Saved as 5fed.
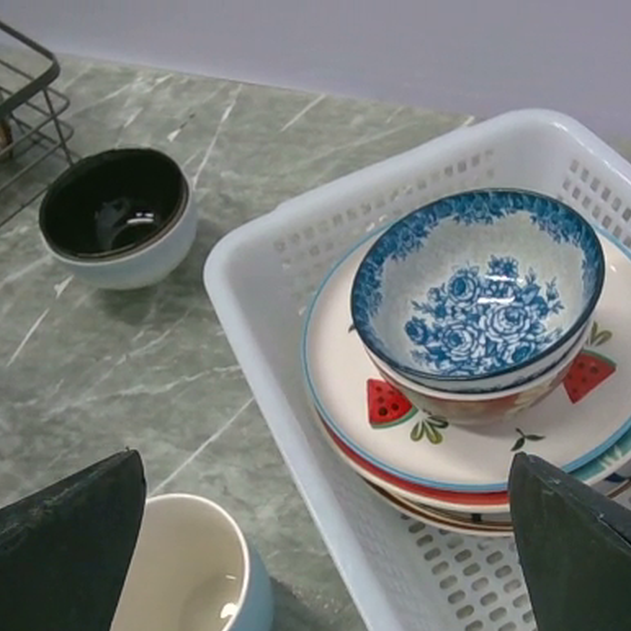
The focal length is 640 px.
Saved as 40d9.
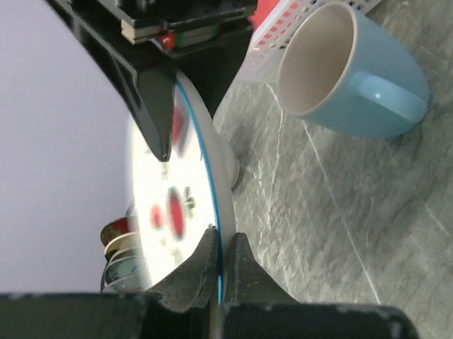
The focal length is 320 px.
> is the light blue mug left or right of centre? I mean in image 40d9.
right
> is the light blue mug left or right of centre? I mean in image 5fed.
left
